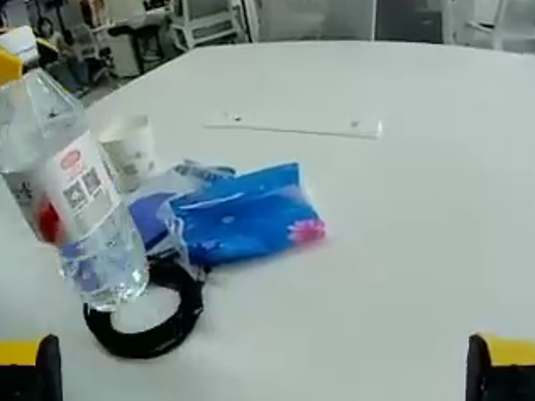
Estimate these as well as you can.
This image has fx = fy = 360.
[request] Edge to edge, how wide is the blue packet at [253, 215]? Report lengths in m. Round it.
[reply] 0.08
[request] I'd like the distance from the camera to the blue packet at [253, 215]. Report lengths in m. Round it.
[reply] 0.35
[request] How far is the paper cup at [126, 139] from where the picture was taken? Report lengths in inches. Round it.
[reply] 17
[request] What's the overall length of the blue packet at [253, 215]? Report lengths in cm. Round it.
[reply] 13
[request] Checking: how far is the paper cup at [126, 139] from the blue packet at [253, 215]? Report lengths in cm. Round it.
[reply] 21
